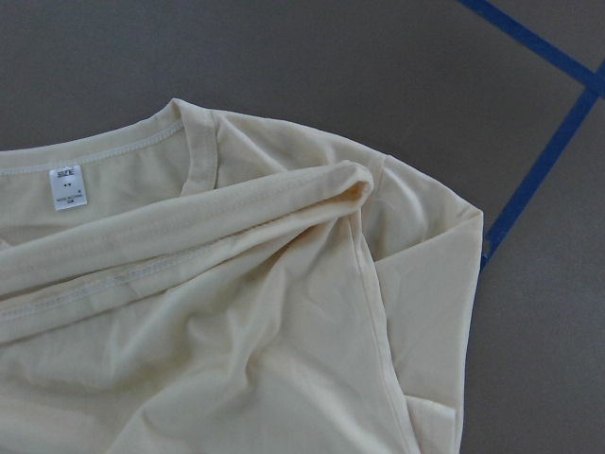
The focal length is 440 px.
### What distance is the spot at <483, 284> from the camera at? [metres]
0.27 metres

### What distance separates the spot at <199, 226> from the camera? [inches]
10 inches

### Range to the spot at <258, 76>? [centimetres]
28 centimetres

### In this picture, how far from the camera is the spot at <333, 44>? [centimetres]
28 centimetres

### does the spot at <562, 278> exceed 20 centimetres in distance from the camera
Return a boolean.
true

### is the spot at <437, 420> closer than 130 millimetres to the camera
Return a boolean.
false

